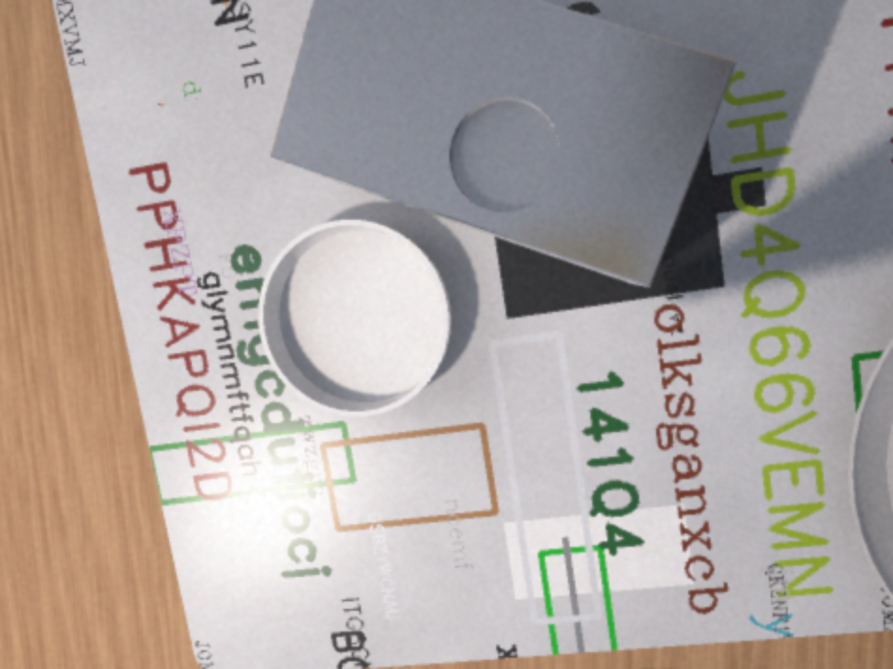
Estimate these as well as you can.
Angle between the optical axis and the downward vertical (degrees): 11
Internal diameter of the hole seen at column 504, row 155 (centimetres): 2.8
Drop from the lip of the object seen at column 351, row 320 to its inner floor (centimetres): 1.1
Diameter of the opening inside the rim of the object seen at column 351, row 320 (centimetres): 6.2
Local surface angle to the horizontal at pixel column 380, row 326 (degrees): 0
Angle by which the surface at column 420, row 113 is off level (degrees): 0
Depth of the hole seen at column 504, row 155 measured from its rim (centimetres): 0.4
